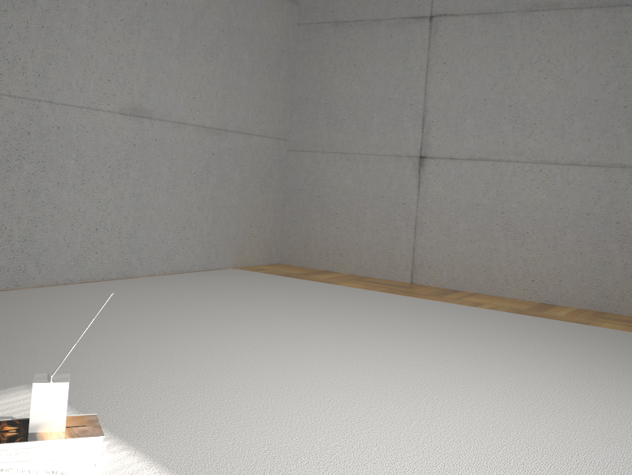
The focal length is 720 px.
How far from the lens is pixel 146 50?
5.23 meters

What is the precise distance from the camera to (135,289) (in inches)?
193

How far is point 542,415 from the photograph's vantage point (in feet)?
8.99

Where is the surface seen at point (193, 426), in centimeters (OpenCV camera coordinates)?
(-39, 60, 237)

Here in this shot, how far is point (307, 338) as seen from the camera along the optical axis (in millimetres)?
3770

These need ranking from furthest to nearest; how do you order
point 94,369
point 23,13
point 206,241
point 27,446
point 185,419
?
point 206,241
point 23,13
point 94,369
point 185,419
point 27,446

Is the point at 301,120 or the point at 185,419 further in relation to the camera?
the point at 301,120

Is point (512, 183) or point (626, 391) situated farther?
point (512, 183)

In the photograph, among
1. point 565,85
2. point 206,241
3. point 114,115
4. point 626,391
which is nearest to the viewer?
point 626,391

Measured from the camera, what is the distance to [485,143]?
5.83 m

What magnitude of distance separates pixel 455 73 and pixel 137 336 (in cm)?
366

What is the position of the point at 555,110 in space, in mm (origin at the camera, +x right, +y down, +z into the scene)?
(1877, -992, 5520)

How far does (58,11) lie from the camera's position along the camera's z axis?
4.57 meters

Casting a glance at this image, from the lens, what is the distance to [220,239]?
621 centimetres

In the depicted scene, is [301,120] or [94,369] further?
[301,120]

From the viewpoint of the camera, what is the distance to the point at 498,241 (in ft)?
19.1

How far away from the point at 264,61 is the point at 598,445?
4804 mm

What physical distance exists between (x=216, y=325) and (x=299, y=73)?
11.6ft

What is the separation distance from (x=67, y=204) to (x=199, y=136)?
1.35 metres

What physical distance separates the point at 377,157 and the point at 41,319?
11.3 feet

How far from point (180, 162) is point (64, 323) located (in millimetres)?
2226

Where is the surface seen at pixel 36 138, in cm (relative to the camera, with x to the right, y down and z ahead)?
(-177, -62, 456)

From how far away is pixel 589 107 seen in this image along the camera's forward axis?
17.7 feet
